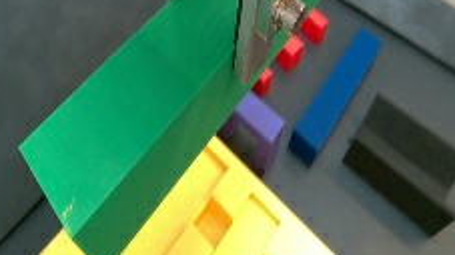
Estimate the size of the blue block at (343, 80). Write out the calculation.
Actual size ≈ 20.1 cm
Edges: (296, 156), (372, 35)
Size in the image = √((372 − 296)² + (156 − 35)²) = 143 px
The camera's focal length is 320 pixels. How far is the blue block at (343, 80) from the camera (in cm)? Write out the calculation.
Distance = focal length × actual size ÷ size in the image = 320 × 20.1 ÷ 143 = 45.0 cm
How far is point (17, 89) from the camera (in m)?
0.39
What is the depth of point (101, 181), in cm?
11.5
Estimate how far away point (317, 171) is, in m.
0.43
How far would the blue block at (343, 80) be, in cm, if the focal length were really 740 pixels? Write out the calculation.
Distance = focal length × actual size ÷ size in the image = 740 × 20.1 ÷ 143 = 104.0 cm
